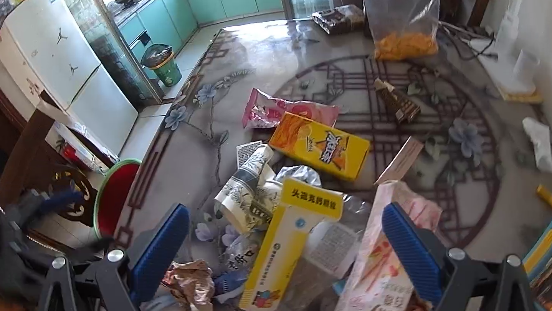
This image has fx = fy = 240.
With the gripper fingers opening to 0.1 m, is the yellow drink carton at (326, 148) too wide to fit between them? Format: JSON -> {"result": false}
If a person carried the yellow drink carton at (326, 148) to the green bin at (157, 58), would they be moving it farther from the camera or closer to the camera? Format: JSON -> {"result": "farther"}
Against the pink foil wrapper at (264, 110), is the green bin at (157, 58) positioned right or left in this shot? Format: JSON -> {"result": "left"}
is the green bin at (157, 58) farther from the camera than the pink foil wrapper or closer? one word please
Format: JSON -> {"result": "farther"}
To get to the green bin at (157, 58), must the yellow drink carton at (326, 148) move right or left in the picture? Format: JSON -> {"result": "left"}
